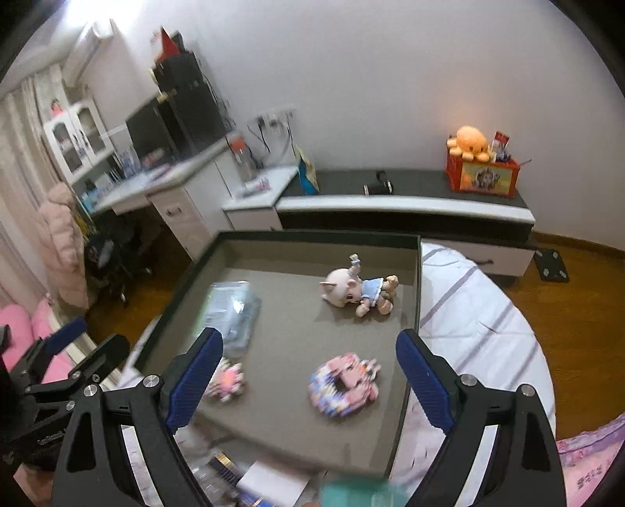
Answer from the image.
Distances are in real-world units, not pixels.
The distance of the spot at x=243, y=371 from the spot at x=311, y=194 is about 95.9 centimetres.
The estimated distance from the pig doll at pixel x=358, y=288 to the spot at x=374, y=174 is 100.7 centimetres.
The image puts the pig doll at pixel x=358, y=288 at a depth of 24.4 centimetres.
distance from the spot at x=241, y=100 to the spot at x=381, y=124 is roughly 74.8 centimetres
